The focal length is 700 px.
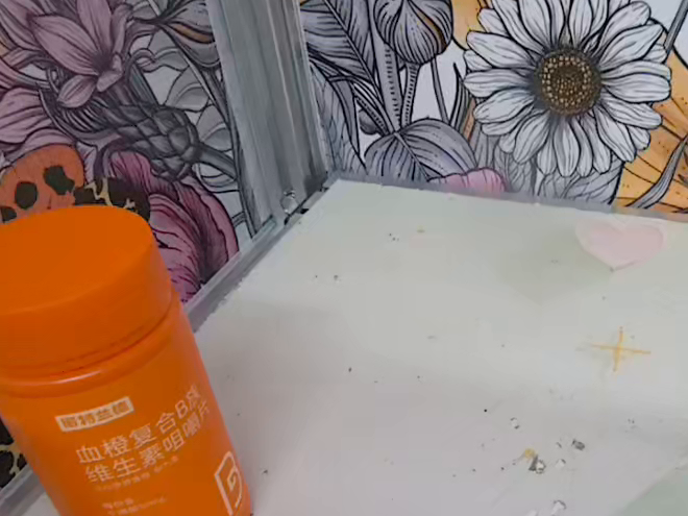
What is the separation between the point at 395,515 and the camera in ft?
0.847

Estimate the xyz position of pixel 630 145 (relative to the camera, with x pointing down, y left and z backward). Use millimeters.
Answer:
(-69, -182, -432)

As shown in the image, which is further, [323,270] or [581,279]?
[323,270]

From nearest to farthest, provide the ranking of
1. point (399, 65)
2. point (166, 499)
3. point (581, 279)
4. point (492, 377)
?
point (166, 499) < point (492, 377) < point (581, 279) < point (399, 65)

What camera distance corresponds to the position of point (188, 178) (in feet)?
1.551

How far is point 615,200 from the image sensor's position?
454 mm

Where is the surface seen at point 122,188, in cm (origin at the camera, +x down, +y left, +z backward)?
(-3.1, 10.7, -43.0)

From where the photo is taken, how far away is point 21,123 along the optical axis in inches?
14.74

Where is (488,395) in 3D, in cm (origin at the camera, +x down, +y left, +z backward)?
(5.6, -6.3, -30.1)

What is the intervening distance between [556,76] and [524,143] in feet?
0.155

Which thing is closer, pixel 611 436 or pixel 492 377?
pixel 611 436

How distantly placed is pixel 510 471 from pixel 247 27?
323 millimetres

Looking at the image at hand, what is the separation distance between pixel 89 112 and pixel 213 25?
0.356ft

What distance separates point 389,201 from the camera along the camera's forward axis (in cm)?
45.6

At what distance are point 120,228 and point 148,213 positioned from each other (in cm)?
22.7

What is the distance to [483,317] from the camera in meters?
0.346

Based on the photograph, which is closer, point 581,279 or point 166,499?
point 166,499

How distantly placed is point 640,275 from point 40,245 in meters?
0.268

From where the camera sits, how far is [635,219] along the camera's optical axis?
0.401 m

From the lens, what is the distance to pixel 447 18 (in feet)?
1.488

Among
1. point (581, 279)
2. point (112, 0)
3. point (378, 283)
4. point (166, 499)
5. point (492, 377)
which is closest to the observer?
point (166, 499)

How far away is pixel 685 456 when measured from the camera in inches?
9.84

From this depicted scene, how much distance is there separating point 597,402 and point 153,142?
11.20 inches
